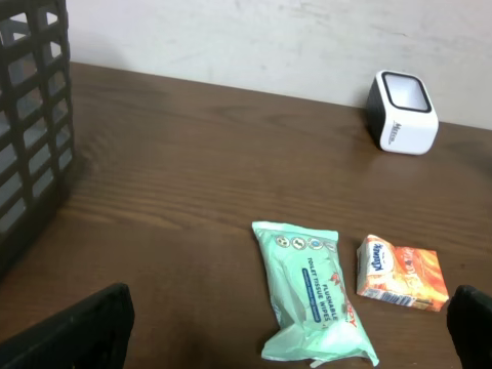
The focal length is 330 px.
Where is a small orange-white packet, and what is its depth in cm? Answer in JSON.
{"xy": [399, 276], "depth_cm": 27.9}
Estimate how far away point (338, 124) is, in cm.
54.9
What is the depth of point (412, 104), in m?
0.489
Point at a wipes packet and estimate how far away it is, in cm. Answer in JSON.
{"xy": [321, 334], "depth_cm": 23.0}
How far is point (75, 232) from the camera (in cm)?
28.8
